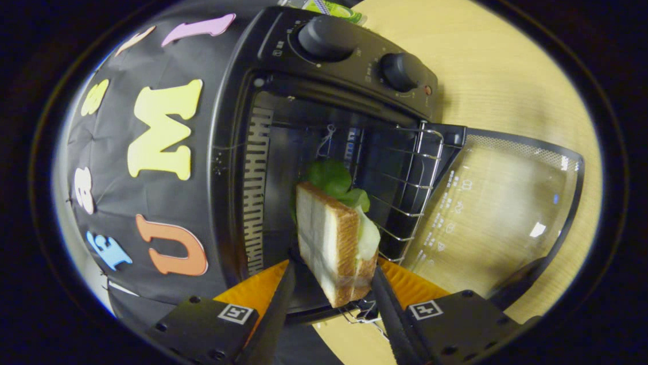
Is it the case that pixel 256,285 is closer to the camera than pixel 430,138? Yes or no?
yes
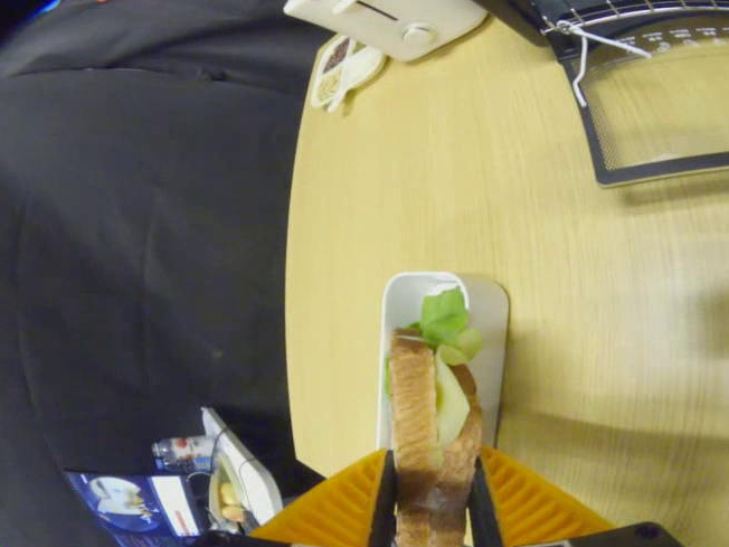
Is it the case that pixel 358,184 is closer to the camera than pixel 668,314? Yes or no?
no
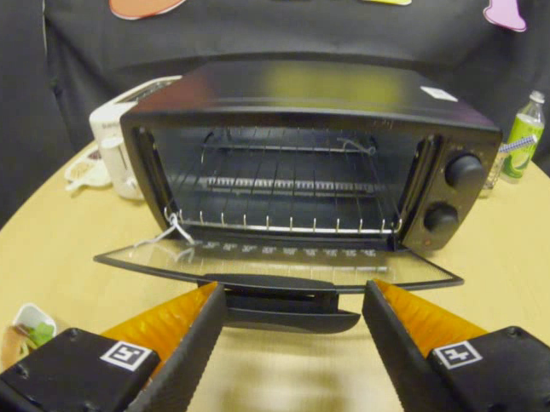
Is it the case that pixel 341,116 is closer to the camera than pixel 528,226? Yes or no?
yes
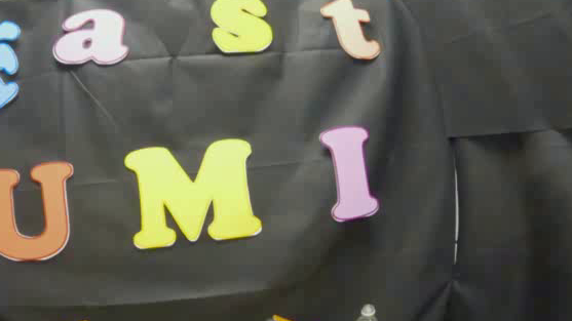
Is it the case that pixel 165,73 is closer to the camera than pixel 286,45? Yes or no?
yes
